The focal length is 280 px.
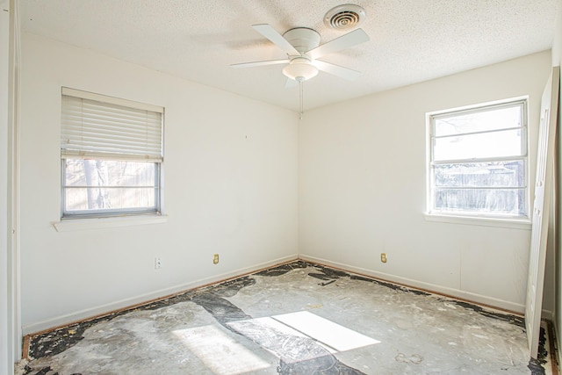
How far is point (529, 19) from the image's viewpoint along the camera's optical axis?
2121mm

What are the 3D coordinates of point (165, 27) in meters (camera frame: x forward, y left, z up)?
(2.25, 0.92, 1.27)

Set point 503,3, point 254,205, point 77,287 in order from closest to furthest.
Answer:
1. point 503,3
2. point 77,287
3. point 254,205

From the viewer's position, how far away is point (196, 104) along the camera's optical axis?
341cm

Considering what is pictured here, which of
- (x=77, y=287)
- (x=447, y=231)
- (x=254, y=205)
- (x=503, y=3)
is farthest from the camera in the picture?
(x=254, y=205)

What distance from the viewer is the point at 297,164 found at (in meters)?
4.73

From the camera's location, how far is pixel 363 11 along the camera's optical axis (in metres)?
2.00

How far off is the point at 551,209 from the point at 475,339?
1257 millimetres

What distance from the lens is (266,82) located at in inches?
133

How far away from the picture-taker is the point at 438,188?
11.1 ft

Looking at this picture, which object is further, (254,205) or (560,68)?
(254,205)

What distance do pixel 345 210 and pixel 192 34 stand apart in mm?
2902

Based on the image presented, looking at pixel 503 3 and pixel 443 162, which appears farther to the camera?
pixel 443 162

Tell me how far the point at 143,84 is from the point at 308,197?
9.11 ft

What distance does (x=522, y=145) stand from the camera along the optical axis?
111 inches

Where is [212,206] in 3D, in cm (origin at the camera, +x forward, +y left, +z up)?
(358, 87, -24)

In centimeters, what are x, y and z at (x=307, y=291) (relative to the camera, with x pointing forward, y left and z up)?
(330, -31, -120)

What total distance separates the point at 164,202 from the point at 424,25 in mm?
2943

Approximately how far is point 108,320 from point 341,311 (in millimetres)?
2151

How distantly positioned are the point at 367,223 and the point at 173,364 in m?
2.80

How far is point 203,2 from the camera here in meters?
1.94

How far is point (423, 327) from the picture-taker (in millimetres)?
2449

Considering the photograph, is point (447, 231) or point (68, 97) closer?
point (68, 97)
